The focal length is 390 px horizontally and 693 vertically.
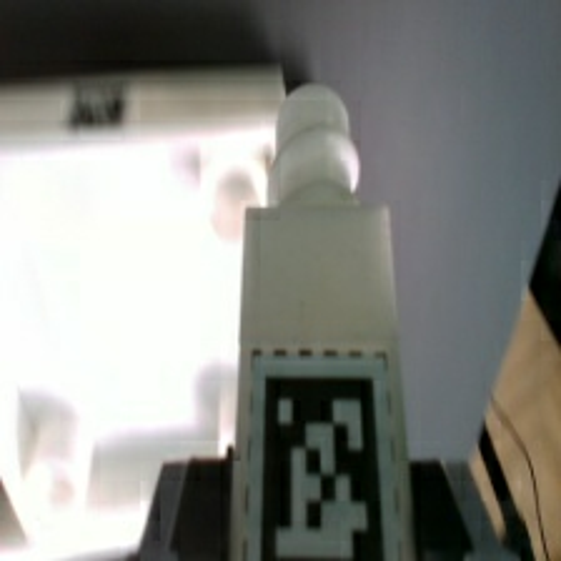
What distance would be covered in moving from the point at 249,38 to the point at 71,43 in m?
0.078

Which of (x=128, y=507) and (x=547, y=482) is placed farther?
(x=547, y=482)

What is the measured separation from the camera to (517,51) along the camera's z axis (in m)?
0.214

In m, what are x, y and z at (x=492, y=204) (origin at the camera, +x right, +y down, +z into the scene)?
(0.134, -0.026, 0.257)

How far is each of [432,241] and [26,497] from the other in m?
0.271

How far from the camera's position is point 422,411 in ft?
1.128

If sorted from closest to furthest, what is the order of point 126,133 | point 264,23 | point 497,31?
point 126,133
point 264,23
point 497,31

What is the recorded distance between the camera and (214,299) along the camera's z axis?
0.245m

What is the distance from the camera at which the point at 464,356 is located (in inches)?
12.62

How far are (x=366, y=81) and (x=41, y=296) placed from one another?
7.51 inches

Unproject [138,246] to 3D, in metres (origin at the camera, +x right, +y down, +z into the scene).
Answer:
(-0.081, -0.009, 0.221)

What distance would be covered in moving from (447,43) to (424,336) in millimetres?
136

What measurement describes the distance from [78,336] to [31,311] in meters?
0.026

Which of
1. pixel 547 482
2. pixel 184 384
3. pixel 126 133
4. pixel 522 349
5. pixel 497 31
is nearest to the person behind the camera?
pixel 126 133

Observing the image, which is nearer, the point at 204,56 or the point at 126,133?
the point at 126,133

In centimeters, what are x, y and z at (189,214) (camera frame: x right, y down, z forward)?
(-5.2, -1.9, 21.7)

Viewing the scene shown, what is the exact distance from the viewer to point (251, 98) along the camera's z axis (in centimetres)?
17.9

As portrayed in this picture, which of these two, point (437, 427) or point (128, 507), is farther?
point (437, 427)

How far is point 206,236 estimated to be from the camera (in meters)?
0.225

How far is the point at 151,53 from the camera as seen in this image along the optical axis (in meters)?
0.182

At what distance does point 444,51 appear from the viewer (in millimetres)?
207

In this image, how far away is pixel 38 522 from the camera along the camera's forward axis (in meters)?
0.253

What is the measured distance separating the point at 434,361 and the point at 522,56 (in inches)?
5.76
